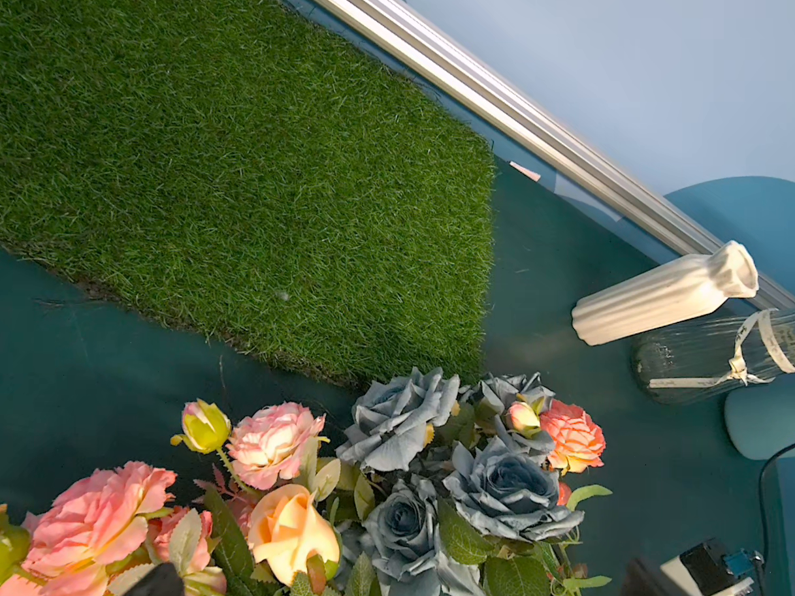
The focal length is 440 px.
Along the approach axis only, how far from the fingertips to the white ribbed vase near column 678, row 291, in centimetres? 33.2 centimetres.
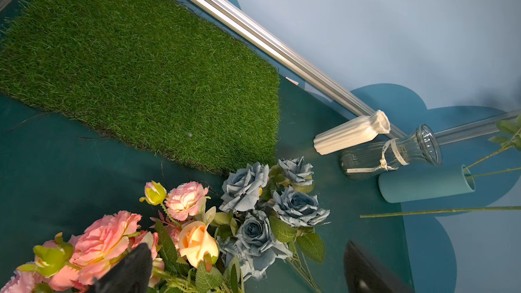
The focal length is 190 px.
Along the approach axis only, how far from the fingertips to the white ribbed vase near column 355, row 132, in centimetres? 34.6 centimetres.
